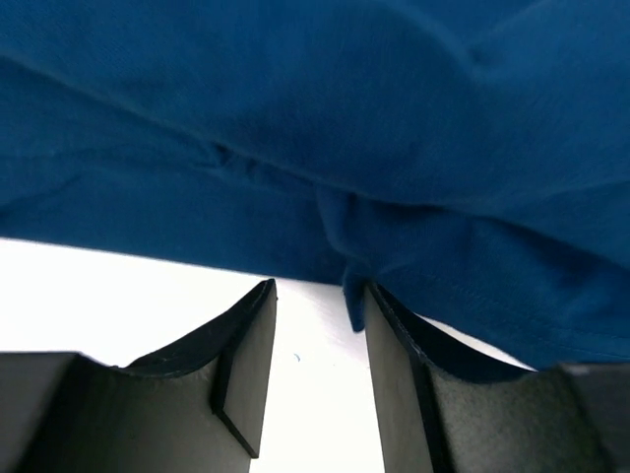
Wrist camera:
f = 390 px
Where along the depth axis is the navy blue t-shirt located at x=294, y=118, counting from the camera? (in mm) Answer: The navy blue t-shirt located at x=294, y=118 lies at roughly 86 mm from the camera.
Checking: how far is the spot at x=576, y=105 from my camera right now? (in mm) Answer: The spot at x=576, y=105 lies at roughly 79 mm from the camera.
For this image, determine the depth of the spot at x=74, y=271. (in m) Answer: From where the picture was taken, the spot at x=74, y=271 is about 0.206 m away.
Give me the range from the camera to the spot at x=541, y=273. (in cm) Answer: From the lens, the spot at x=541, y=273 is about 12.2 cm away.
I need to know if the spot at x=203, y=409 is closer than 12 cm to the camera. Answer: yes
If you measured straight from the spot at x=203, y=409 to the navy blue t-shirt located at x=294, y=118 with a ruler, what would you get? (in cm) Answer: The Euclidean distance from the spot at x=203, y=409 to the navy blue t-shirt located at x=294, y=118 measures 6.1 cm.
